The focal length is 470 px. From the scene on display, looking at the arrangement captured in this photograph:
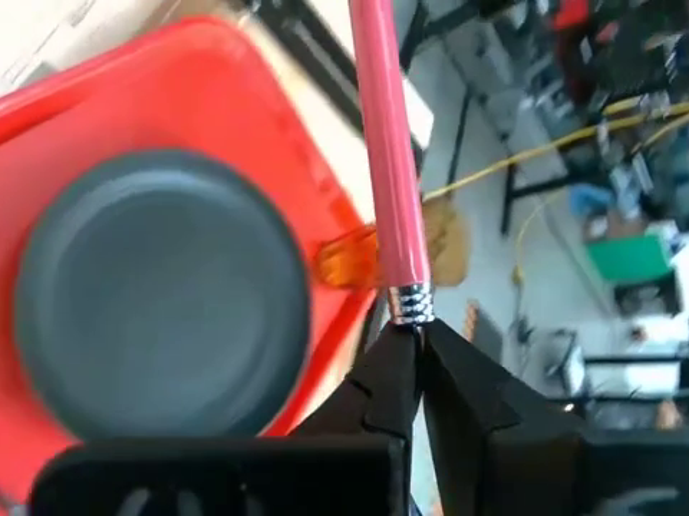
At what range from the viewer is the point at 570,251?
453.9 centimetres

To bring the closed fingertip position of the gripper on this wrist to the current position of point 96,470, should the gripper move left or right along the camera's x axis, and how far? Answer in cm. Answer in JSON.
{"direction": "left", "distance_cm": 3.6}

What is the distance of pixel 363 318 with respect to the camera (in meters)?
0.589

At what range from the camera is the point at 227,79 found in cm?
48.2

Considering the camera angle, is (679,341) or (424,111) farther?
(679,341)

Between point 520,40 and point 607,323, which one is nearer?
point 520,40

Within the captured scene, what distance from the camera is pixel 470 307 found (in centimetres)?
274.4

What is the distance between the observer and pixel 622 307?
4718 mm

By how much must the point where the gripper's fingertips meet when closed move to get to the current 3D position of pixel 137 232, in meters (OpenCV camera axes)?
(-0.179, -0.038, 0.266)

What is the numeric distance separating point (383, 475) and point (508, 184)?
12.568ft

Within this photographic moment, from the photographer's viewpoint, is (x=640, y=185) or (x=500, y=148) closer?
(x=640, y=185)

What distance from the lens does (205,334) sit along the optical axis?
0.409 metres

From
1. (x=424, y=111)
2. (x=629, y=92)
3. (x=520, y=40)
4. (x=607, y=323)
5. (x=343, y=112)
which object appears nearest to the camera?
(x=343, y=112)

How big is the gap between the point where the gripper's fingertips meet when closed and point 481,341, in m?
2.837

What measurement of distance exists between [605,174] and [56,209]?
9.958 feet

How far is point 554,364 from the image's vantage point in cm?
373.4

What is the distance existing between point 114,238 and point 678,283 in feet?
17.173

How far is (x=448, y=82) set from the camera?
302.0cm

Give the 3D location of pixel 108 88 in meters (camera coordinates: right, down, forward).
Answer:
(-0.190, -0.137, 0.386)

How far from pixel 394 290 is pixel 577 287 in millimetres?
5051

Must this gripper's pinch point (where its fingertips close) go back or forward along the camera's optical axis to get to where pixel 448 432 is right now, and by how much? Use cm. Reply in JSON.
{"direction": "back", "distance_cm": 3.2}

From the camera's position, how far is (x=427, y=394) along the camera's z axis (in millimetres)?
90

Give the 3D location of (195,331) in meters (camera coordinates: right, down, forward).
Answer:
(-0.125, 0.062, 0.402)

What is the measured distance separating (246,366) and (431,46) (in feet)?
9.561

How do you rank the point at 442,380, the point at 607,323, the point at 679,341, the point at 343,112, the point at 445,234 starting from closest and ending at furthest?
the point at 442,380
the point at 445,234
the point at 343,112
the point at 679,341
the point at 607,323

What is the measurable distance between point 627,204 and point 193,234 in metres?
3.120

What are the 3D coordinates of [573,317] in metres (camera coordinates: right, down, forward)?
(2.171, 0.564, 4.285)
